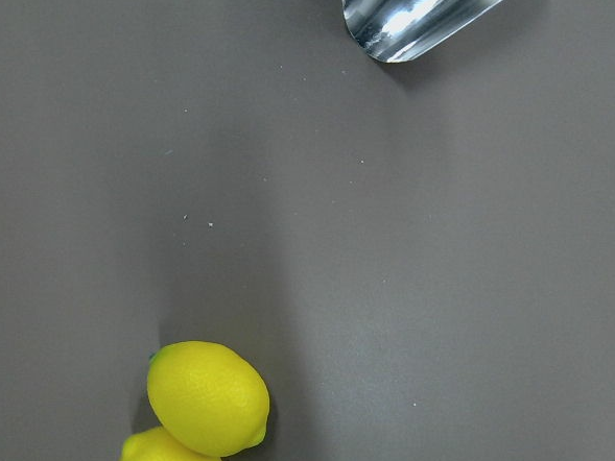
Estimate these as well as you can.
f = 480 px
Pixel <352, 449> lies at roughly 35.6 cm from the camera.
The camera sees pixel <206, 274> at a depth of 35.3 cm.
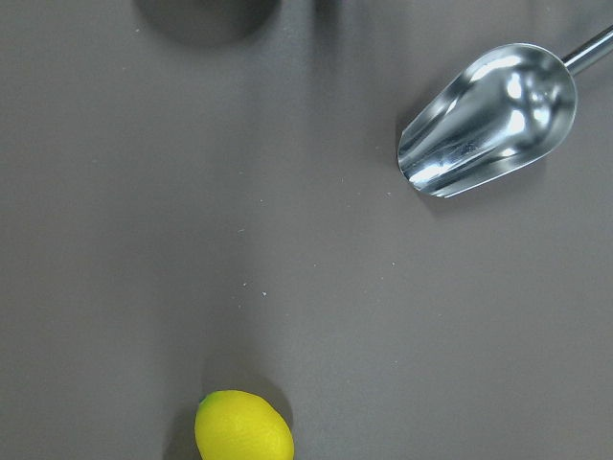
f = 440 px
Pixel <427, 355> lies at roughly 38.9 cm from the camera.
The camera sees pixel <331, 383> at a depth of 38.9 cm.
